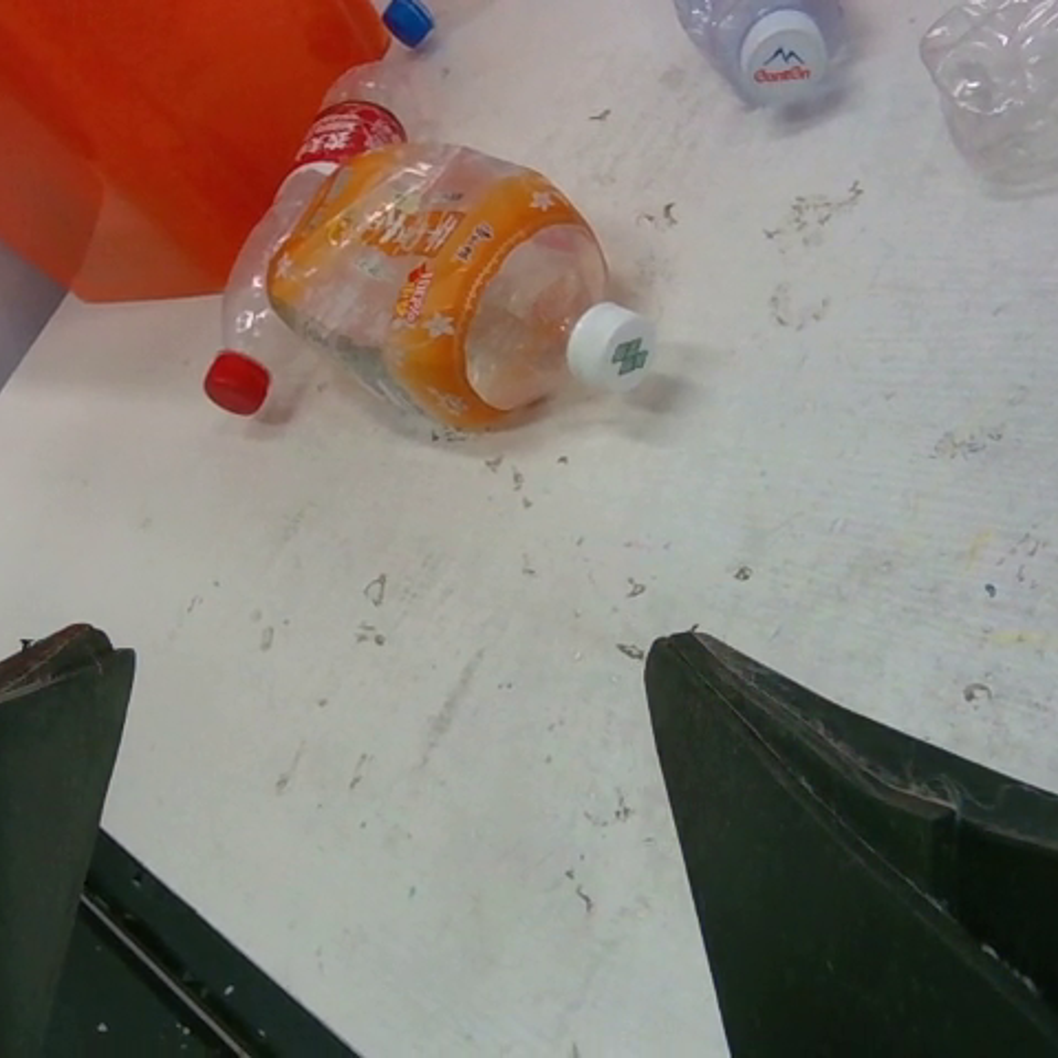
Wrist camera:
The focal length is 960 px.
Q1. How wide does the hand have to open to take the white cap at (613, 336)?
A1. around 30 millimeters

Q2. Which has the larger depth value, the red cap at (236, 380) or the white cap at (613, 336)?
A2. the red cap

